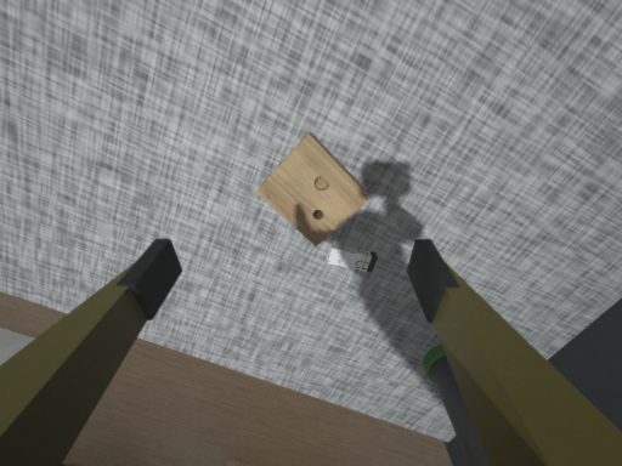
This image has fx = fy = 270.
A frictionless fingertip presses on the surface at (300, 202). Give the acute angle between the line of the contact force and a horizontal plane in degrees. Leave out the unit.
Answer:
90
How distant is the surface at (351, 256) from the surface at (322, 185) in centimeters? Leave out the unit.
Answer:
12
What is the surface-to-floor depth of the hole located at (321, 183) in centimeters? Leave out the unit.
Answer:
1
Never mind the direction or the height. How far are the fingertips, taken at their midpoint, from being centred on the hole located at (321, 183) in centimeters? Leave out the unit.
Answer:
2
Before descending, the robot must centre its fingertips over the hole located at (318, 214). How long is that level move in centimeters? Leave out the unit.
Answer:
6
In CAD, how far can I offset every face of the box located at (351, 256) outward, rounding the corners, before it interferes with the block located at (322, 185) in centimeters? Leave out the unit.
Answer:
3
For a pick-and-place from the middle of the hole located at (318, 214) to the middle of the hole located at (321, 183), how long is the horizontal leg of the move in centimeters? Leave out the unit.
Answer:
4
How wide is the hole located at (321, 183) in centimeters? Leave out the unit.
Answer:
2
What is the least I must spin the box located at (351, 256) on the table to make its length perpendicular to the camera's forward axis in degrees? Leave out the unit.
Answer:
12
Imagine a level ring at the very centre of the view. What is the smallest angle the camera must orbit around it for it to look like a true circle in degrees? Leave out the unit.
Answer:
24
